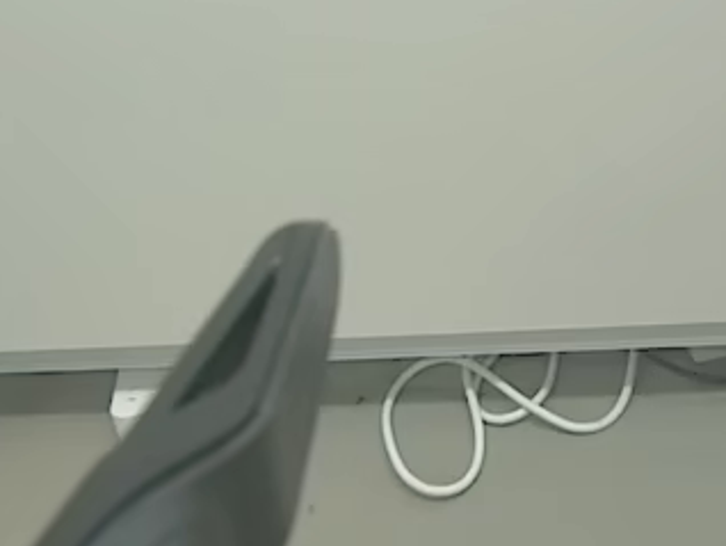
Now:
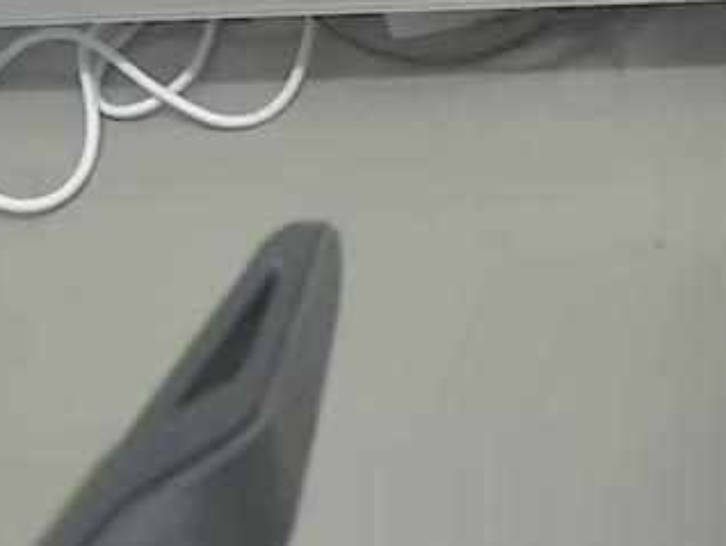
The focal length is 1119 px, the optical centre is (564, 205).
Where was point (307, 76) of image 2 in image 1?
[633, 392]
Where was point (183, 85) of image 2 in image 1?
[542, 399]
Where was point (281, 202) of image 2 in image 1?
[625, 491]
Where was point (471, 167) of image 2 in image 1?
out of view
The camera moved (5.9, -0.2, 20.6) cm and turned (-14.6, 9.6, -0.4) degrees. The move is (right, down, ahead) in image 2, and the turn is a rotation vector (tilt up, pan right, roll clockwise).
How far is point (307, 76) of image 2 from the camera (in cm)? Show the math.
In image 1: (633, 392)
Lens distortion: small
With the camera's turn undone = (633, 392) rotated by (14.6, -9.6, 0.4) degrees = (444, 104)
Shift in x = 444 - 307 = 137 px
Pixels from centre = 444 - 564 = -120 px
Depth = (focal length · move right - pixels from centre · move ahead) / shift = (1119 · 5.9 - (-120) · 20.6) / 137 = (6602.1 - (-2472)) / 137 = 9074.1 / 137 = 66.2 cm
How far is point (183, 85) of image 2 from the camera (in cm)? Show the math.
In image 1: (542, 399)
Lens distortion: small
With the camera's turn undone = (542, 399) rotated by (14.6, -9.6, 0.4) degrees = (352, 111)
Shift in x = 352 - 183 = 169 px
Pixels from centre = 352 - 564 = -212 px
Depth = (focal length · move right - pixels from centre · move ahead) / shift = (1119 · 5.9 - (-212) · 20.6) / 169 = (6602.1 - (-4367.2)) / 169 = 10969.3 / 169 = 64.9 cm
